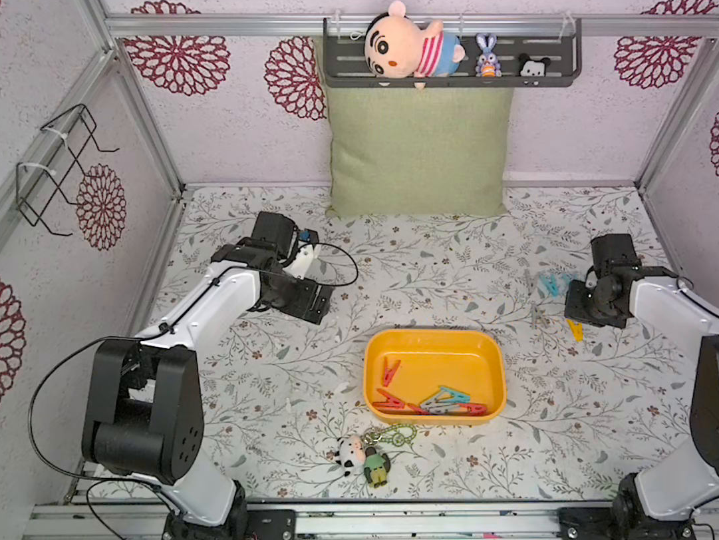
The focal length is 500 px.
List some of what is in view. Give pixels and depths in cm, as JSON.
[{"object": "yellow plastic storage box", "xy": [472, 361], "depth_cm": 93.5}, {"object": "red clothespin in box", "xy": [388, 373], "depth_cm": 91.9}, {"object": "green square pillow", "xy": [395, 151], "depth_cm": 102.5}, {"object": "pink boy plush doll", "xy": [396, 46], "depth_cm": 85.7}, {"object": "green toy keychain with chain", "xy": [377, 463], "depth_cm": 81.2}, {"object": "cow plush keychain", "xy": [349, 453], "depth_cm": 81.5}]
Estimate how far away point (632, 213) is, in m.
1.185
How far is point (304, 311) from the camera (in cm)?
81.4
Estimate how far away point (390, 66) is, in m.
0.878
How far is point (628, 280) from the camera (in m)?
0.675
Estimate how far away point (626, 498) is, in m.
0.680
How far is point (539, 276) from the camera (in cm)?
106.3
